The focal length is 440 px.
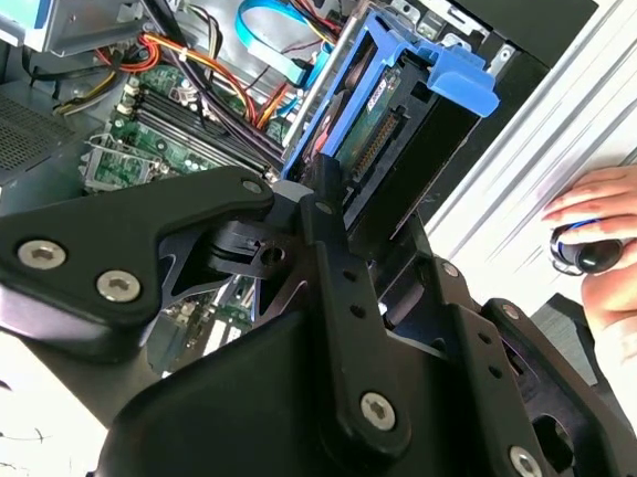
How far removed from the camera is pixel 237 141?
416mm

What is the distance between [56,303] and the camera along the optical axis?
6.2 centimetres

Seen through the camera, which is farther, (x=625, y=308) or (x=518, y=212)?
(x=625, y=308)

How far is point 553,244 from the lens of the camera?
0.458 m

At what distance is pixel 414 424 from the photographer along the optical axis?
7.4 centimetres

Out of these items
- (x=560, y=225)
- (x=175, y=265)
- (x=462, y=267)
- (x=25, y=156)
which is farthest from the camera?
(x=462, y=267)

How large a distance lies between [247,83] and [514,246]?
13.18 inches

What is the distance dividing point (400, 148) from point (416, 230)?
27 mm

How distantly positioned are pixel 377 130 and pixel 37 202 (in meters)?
0.347

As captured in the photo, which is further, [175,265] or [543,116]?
[543,116]

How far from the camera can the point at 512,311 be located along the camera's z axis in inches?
4.61

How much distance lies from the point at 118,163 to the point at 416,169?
15.31 inches

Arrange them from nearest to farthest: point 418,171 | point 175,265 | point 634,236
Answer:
point 175,265, point 418,171, point 634,236

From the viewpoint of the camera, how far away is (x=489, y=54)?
232mm

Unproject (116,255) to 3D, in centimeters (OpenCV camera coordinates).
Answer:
(-3.4, 0.3, 7.3)

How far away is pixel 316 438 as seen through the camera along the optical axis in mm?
64

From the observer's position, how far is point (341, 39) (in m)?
0.255

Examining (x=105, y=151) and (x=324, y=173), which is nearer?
(x=324, y=173)

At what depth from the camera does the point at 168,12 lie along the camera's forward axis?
29.2 cm

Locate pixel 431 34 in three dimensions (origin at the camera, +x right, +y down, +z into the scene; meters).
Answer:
(0.064, -0.116, 0.244)

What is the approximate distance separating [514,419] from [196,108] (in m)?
0.381

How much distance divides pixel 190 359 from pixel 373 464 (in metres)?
0.433

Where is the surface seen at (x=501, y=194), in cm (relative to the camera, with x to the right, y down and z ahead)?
(19.2, -4.6, 45.4)
